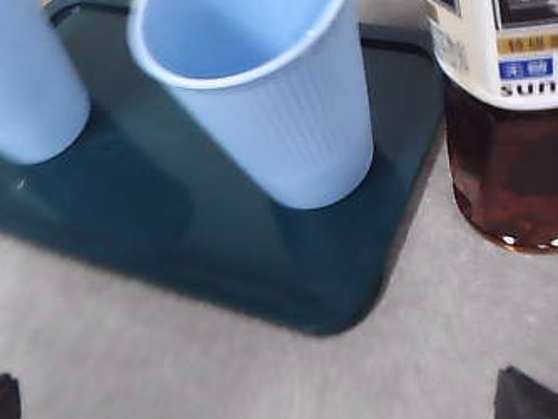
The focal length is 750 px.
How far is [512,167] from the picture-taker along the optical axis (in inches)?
10.19

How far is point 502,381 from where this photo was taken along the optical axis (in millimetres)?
121

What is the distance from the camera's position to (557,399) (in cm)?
11.0

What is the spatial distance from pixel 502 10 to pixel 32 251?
277mm

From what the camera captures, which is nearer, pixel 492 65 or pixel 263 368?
pixel 492 65

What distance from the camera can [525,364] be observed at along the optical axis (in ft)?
0.947

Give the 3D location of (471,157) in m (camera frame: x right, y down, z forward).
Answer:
(0.068, -0.018, 0.268)

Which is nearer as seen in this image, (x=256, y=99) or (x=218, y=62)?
(x=256, y=99)

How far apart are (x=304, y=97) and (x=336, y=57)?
0.059ft

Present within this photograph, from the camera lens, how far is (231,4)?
31.9 cm

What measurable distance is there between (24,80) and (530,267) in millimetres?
247

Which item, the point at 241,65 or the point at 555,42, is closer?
the point at 555,42

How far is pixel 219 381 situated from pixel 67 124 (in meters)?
0.169

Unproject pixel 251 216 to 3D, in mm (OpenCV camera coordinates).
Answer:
(-13, 3, 355)

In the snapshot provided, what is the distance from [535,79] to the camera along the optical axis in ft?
0.705

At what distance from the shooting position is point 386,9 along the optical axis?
399 mm

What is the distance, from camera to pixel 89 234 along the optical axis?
0.378 meters
